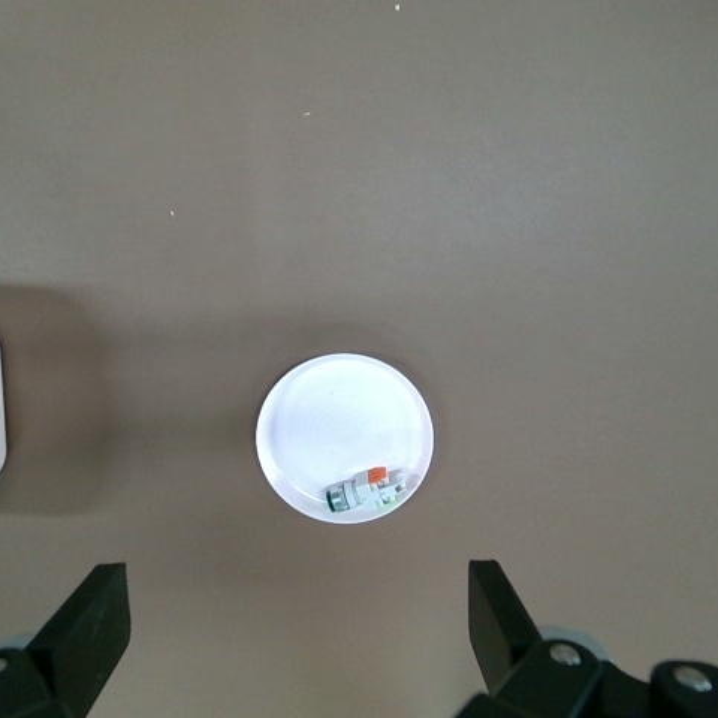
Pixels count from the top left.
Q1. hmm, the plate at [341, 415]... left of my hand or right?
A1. Right.

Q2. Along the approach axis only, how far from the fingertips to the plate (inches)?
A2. ~17.6 in.

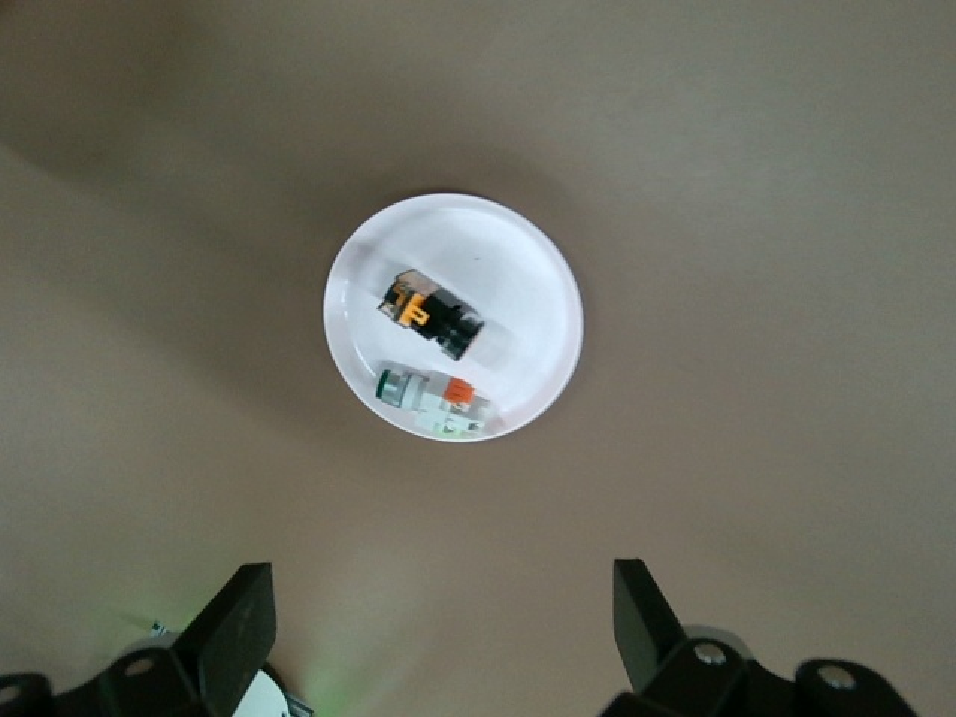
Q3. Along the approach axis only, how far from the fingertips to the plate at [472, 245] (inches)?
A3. ~9.9 in.

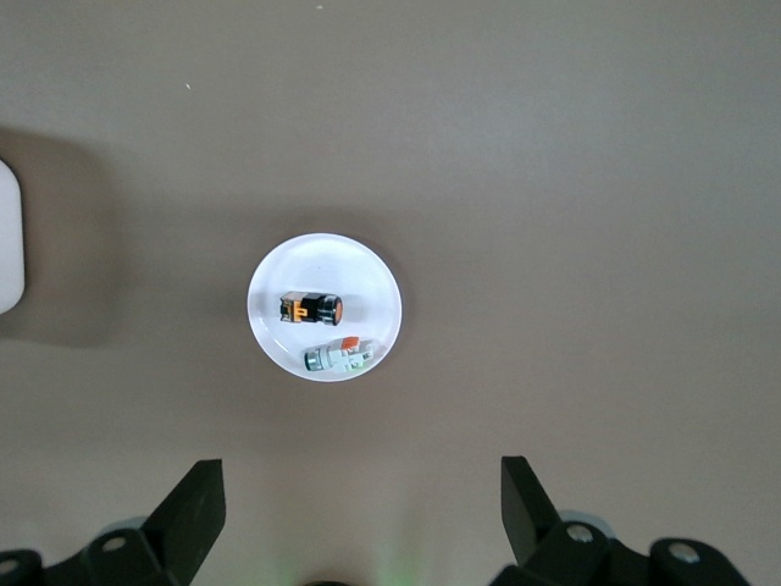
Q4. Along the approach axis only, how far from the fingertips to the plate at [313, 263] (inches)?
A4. ~16.1 in.

